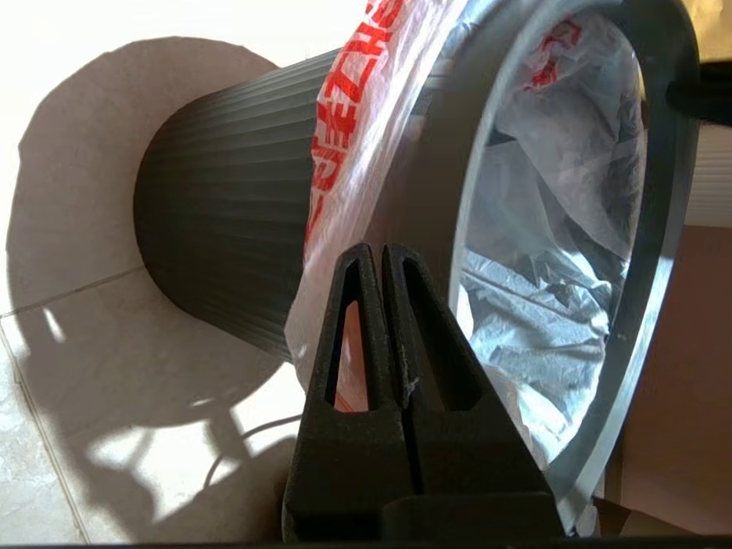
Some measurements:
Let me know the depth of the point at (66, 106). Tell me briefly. About 32.5 cm from the camera.
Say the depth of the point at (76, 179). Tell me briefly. 33.6 cm, roughly.
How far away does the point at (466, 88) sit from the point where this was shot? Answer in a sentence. It's 15.6 cm away.
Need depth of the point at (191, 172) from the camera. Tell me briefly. About 30.5 cm from the camera.
